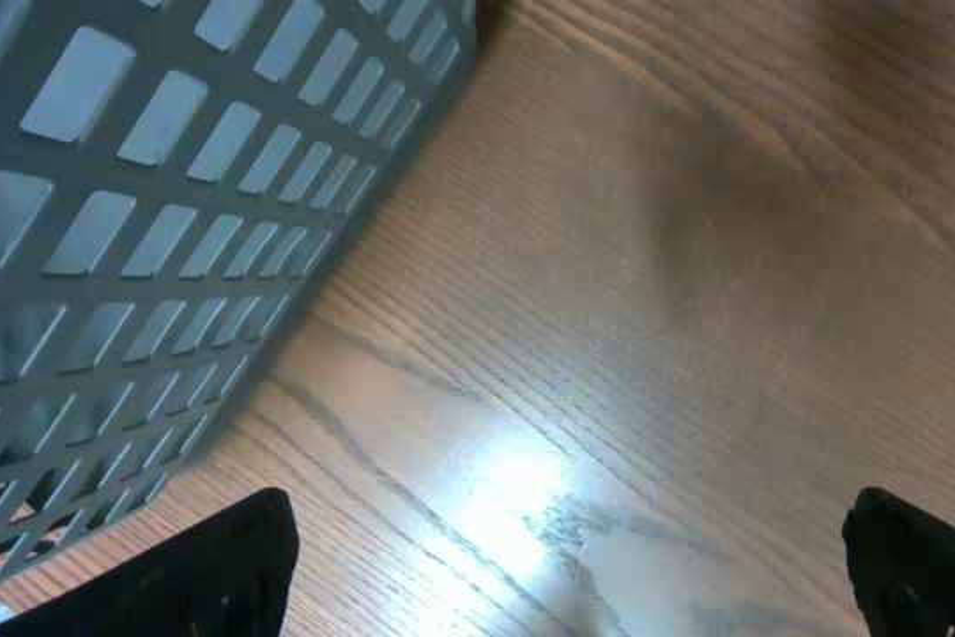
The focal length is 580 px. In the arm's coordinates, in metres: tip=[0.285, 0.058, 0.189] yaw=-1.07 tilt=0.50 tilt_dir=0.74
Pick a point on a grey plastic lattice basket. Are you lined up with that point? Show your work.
Grey plastic lattice basket: at (213, 124)
Going straight down, the gripper lands at: (612, 398)
Error right in the picture: about -0.108 m
Error up in the picture: about 0.090 m
Picture right, in the arm's axes = (cos(yaw), sin(yaw)) = (cos(-1.07), sin(-1.07)) = (0.480, -0.877)
Picture up, in the arm's axes = (-sin(yaw), cos(yaw)) = (0.877, 0.480)
Move = error right * picture right + error up * picture up = -0.108 * (0.480, -0.877) + 0.090 * (0.877, 0.480) = (0.027, 0.138) m
New position = tip + move = (0.285, 0.058) + (0.027, 0.138) = (0.312, 0.196) m
Distance to move = sqrt(0.027^2 + 0.138^2) = 0.141 m
Lined up (within 0.02 m)? 0.141 >= 0.02, so no
